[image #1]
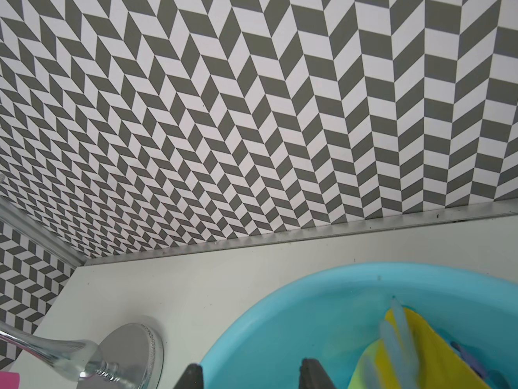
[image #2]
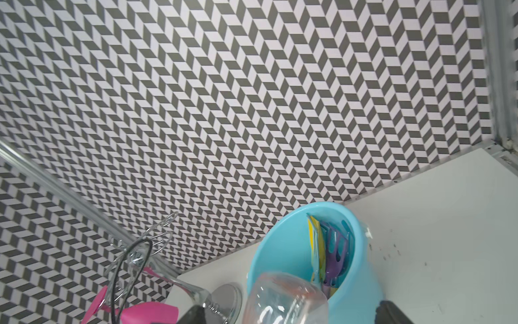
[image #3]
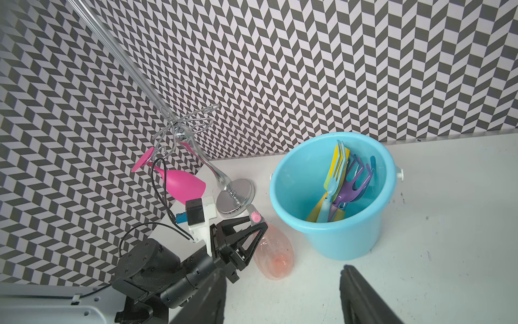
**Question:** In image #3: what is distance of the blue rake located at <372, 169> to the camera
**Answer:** ~345mm

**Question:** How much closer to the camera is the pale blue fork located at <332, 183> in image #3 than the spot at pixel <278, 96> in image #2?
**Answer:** 149mm

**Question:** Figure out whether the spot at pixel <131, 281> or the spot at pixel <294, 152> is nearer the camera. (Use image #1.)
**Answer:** the spot at pixel <294, 152>

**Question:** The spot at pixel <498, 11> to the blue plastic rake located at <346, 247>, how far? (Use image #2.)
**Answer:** ~475mm

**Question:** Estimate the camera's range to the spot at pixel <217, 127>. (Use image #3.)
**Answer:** ~785mm

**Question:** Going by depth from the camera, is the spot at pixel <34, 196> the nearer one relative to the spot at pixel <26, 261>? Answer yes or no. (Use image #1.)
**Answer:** yes

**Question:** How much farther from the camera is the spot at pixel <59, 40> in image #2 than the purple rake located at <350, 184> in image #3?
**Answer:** 178mm

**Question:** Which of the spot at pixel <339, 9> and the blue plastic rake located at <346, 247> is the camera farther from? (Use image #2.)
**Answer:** the spot at pixel <339, 9>

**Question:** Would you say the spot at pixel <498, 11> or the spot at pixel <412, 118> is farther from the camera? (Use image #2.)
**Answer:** the spot at pixel <412, 118>

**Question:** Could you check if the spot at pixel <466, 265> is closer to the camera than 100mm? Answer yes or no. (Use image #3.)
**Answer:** no

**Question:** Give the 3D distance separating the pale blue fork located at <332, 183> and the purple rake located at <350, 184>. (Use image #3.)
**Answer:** ~36mm

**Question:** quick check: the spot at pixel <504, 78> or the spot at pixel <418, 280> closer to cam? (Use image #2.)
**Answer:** the spot at pixel <418, 280>

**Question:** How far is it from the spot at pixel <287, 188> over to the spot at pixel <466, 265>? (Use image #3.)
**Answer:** ~335mm

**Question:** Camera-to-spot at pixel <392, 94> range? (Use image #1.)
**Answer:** ~287mm

